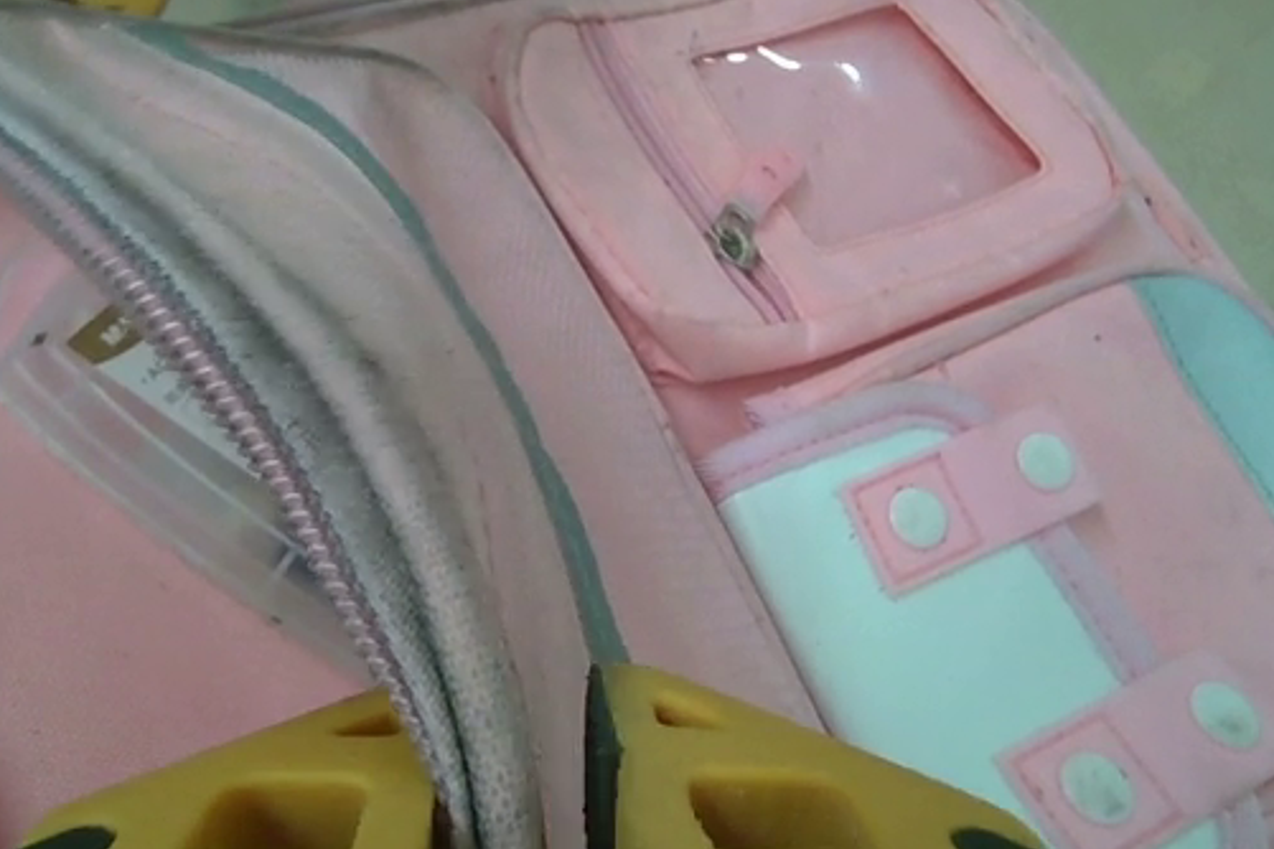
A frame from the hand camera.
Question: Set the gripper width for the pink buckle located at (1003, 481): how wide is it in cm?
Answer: 2.3 centimetres

